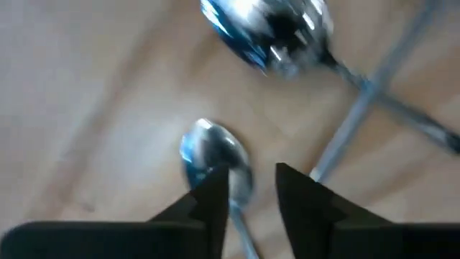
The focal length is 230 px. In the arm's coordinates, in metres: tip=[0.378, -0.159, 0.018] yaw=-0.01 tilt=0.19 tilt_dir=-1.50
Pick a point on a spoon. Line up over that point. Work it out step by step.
Spoon: at (211, 148)
Spot straight below the gripper: (248, 138)
Offset right in the image ≈ -0.021 m
Offset up in the image ≈ -0.003 m
Image right, in the arm's axes = (cos(yaw), sin(yaw)) = (cos(-0.01), sin(-0.01)) = (1.000, -0.010)
Image up, in the arm's axes = (-sin(yaw), cos(yaw)) = (0.010, 1.000)
Move = offset right × image right + offset up × image up = -0.021 × (1.000, -0.010) + (-0.003) × (0.010, 1.000) = (-0.021, -0.003) m
New position = tip + move = (0.378, -0.159) + (-0.021, -0.003) = (0.357, -0.162) m
Distance to move = √((-0.021)² + (-0.003)²) = 0.021 m
Lined up to begin with (within 0.02 m)? 0.021 ≥ 0.02, so no
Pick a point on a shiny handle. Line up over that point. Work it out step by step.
Shiny handle: at (235, 211)
Spot straight below the gripper: (248, 138)
Offset right in the image ≈ -0.007 m
Offset up in the image ≈ -0.067 m
Image right, in the arm's axes = (cos(yaw), sin(yaw)) = (cos(-0.01), sin(-0.01)) = (1.000, -0.010)
Image up, in the arm's axes = (-sin(yaw), cos(yaw)) = (0.010, 1.000)
Move = offset right × image right + offset up × image up = -0.007 × (1.000, -0.010) + (-0.067) × (0.010, 1.000) = (-0.008, -0.067) m
New position = tip + move = (0.378, -0.159) + (-0.008, -0.067) = (0.370, -0.226) m
Distance to move = √((-0.008)² + (-0.067)²) = 0.067 m
Lined up to begin with (within 0.02 m)? 0.067 ≥ 0.02, so no
